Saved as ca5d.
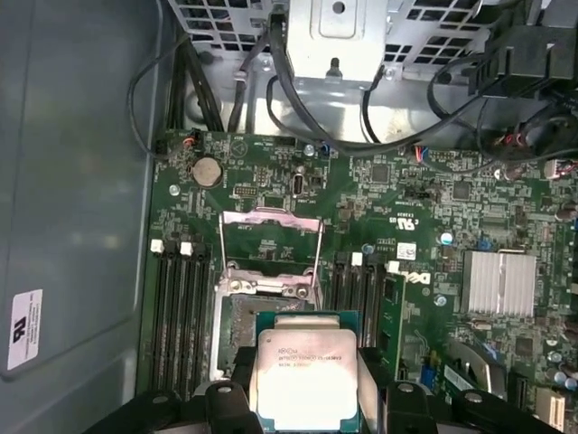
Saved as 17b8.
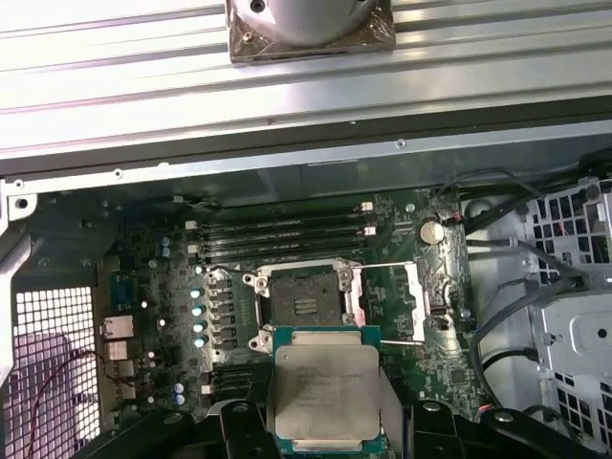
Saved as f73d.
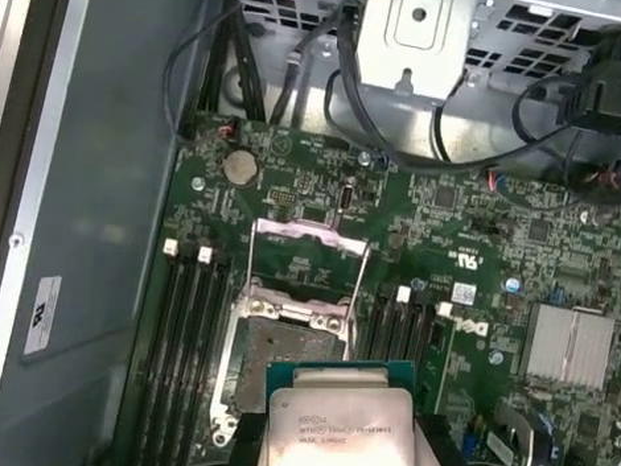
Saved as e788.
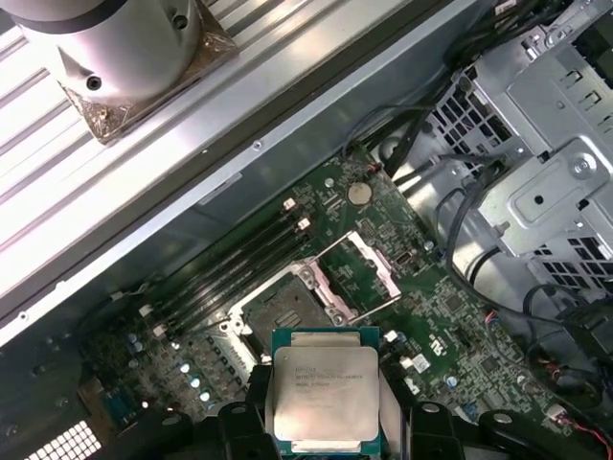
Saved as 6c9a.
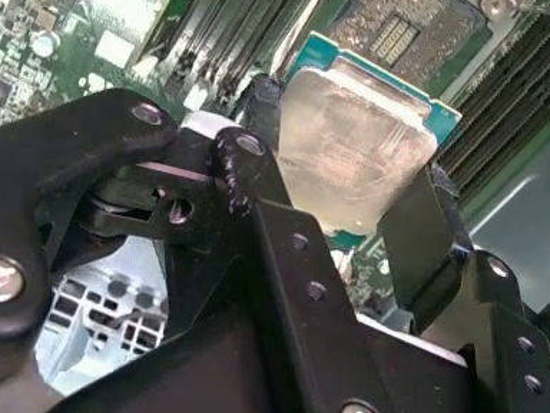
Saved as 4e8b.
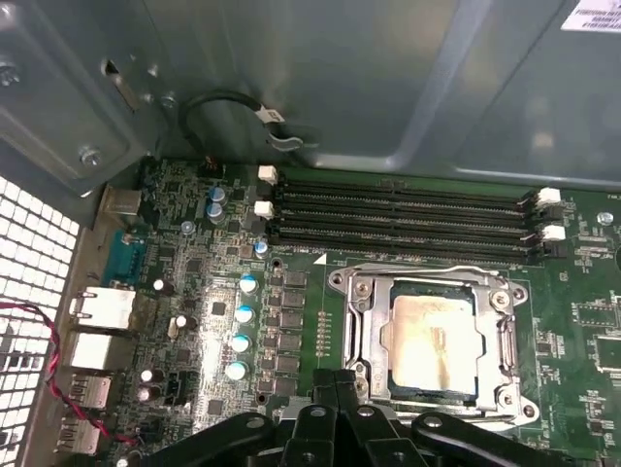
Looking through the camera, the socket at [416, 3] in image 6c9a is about 21.9 cm away.
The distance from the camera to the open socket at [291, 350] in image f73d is 30.8 cm.
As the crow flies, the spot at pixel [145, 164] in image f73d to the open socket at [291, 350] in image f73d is 13.3 cm.
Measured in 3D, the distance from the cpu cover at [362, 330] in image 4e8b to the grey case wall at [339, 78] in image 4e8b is 11.4 cm.
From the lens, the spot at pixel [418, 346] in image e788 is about 31.9 cm away.
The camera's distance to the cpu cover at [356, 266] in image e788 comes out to 32.5 cm.
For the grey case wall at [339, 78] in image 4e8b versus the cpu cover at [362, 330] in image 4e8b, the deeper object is the cpu cover.
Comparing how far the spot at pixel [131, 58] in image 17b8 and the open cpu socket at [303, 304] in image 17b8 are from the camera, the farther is the spot at pixel [131, 58] in image 17b8.
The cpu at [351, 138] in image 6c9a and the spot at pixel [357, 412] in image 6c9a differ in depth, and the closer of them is the spot at pixel [357, 412] in image 6c9a.
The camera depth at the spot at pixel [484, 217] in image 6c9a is 27.6 cm.
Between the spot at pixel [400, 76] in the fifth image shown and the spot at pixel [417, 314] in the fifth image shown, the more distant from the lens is the spot at pixel [400, 76] in the fifth image shown.
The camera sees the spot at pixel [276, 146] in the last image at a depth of 20.3 cm.
